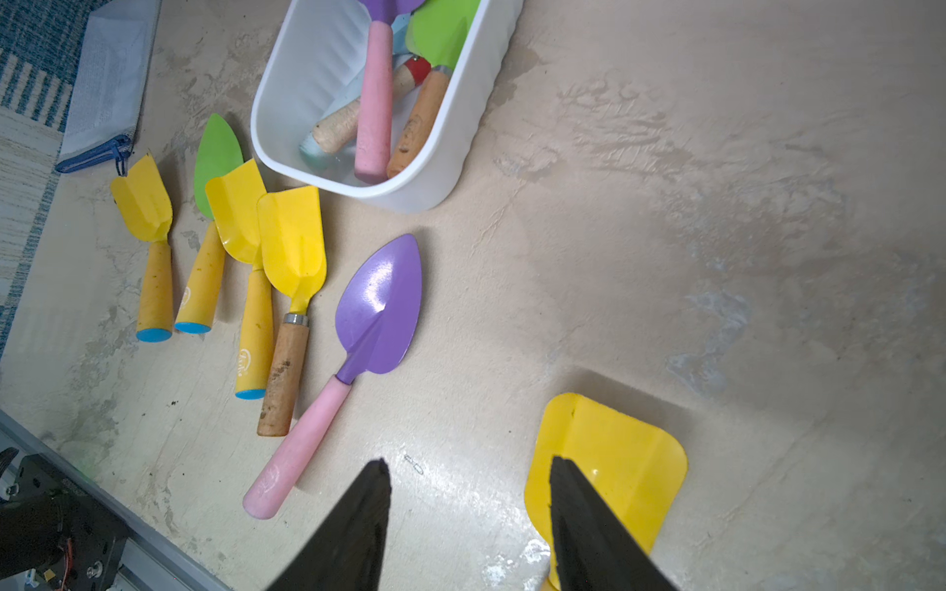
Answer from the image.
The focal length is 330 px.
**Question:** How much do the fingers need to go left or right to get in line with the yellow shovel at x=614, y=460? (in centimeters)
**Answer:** Right: 8.2 centimeters

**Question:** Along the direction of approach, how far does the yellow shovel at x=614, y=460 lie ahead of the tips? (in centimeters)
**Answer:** 6.7 centimeters

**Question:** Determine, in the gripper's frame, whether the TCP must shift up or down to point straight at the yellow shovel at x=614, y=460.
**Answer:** Down

